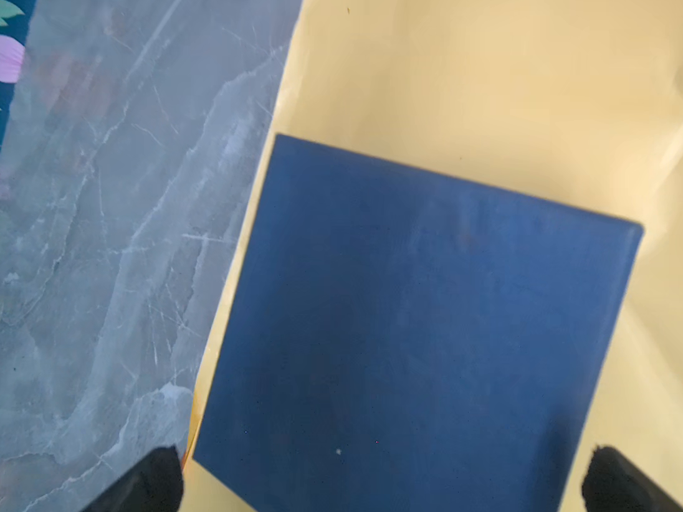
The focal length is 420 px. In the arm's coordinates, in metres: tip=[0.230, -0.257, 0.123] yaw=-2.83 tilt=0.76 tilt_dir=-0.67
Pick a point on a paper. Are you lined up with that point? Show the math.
Paper: pixel (661, 41)
Spot straight below the gripper: (441, 431)
Error right in the picture ≈ 0.075 m
Error up in the picture ≈ 0.136 m
Picture right, in the arm's axes = (cos(yaw), sin(yaw)) = (cos(-2.83), sin(-2.83)) = (-0.952, -0.307)
Picture up, in the arm's axes = (-sin(yaw), cos(yaw)) = (0.307, -0.952)
Move = error right * picture right + error up * picture up = 0.075 * (-0.952, -0.307) + 0.136 * (0.307, -0.952) = (-0.030, -0.152) m
Target = tip + move = (0.230, -0.257) + (-0.030, -0.152) = (0.200, -0.409) m
Length of the move = sqrt((-0.030)^2 + (-0.152)^2) = 0.155 m
Lined up (within 0.02 m)? 0.155 >= 0.02, so no
